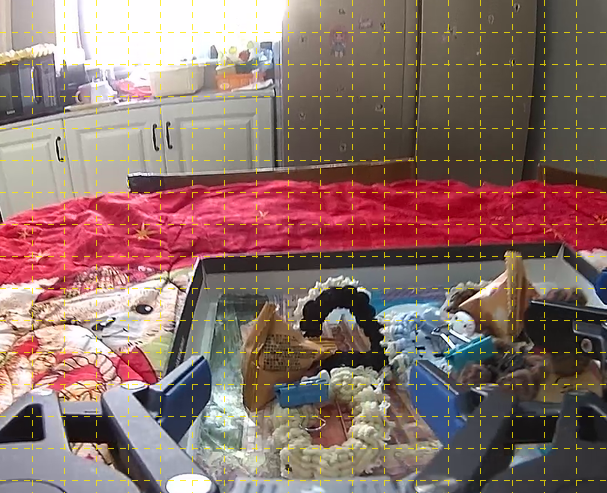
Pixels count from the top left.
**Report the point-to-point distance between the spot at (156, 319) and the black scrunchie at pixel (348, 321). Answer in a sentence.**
That's roughly 5.7 in.

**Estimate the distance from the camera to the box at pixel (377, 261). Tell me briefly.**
Depth: 12.8 in.

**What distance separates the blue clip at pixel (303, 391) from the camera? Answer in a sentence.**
The blue clip at pixel (303, 391) sits about 8.0 in away.

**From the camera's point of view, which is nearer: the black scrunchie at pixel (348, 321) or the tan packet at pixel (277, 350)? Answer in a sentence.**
The tan packet is in front.

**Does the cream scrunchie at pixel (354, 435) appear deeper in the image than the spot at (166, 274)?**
No

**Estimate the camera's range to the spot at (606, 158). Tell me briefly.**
Estimated at 42.4 in.

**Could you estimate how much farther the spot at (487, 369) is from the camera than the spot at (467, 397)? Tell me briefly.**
About 4.1 in.

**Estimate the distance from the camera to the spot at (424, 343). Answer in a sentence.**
It's 9.4 in away.

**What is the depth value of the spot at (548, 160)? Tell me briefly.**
Estimated at 53.9 in.

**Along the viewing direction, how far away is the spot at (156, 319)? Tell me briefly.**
Roughly 12.0 in.

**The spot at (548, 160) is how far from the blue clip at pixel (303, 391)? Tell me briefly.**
Just about 60.4 in.

